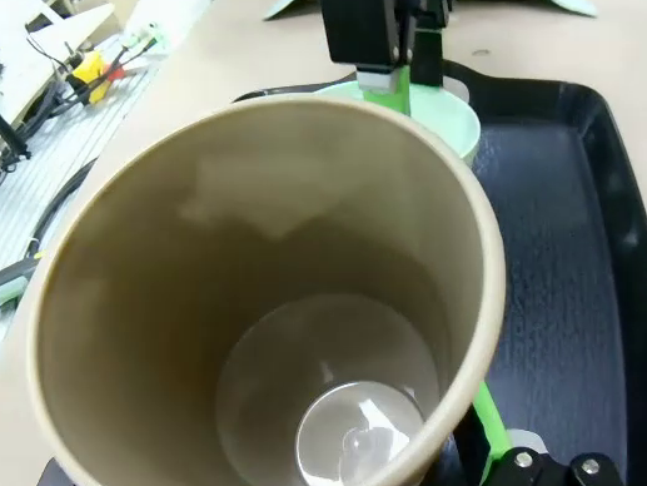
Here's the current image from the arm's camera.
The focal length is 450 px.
- Need depth of the spot at x=377, y=153 from the camera.
- In this image, the depth of the spot at x=377, y=153 is roughly 4.3 inches.
- Along the viewing direction, how far away is the spot at x=99, y=420?
- In camera coordinates, the spot at x=99, y=420 has a depth of 3.3 inches.
- What's the camera depth reading for the spot at x=44, y=163?
- From the viewpoint of this photo, the spot at x=44, y=163 is 27.9 inches away.
